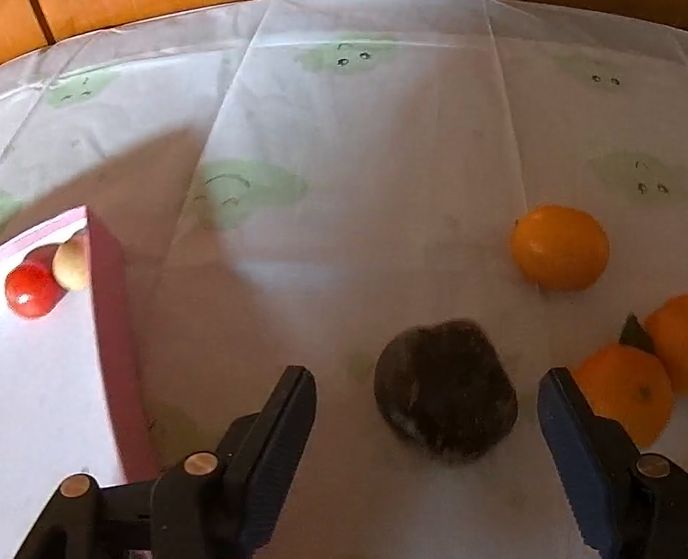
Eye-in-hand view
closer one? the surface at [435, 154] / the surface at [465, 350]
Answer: The surface at [465, 350].
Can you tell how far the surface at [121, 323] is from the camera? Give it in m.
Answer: 0.169 metres.
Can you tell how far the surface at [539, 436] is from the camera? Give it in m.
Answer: 0.142 metres.
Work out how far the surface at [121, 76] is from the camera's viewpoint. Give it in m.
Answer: 0.275 metres.
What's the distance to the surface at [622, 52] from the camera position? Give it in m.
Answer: 0.250 metres.
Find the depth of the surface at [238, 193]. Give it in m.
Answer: 0.207 metres.
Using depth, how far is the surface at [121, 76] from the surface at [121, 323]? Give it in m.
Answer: 0.205 metres.
